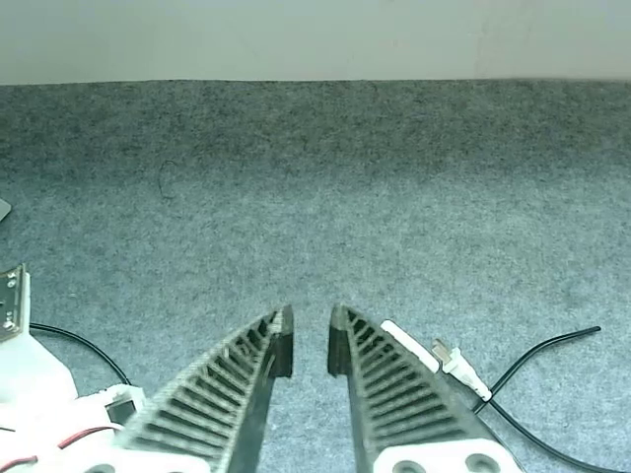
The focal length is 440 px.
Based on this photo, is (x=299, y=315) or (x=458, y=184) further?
(x=458, y=184)

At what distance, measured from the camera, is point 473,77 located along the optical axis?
420 mm

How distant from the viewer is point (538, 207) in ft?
1.245

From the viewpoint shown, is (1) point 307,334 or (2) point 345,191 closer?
(1) point 307,334

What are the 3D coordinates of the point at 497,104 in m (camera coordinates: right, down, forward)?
(0.157, -0.122, 0.412)

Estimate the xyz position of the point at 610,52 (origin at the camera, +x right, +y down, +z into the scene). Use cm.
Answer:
(26.0, -16.9, 40.7)

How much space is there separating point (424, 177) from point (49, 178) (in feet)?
1.012

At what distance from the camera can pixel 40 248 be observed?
1.119 feet

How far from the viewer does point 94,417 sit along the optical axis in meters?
0.207

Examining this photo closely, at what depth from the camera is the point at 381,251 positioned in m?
0.356

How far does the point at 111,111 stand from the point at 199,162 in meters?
0.091

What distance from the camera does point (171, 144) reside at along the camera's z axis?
37.8 cm

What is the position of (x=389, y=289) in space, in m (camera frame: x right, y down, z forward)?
(0.049, 0.041, 0.346)

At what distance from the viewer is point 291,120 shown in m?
0.392

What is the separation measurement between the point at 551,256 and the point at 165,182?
1.056 feet

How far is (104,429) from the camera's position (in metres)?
0.206

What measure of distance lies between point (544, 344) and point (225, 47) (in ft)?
1.133

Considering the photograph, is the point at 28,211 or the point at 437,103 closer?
the point at 28,211

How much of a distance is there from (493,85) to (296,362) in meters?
0.310

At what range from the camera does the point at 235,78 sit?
40.1 centimetres

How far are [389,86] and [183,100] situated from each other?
7.32 inches
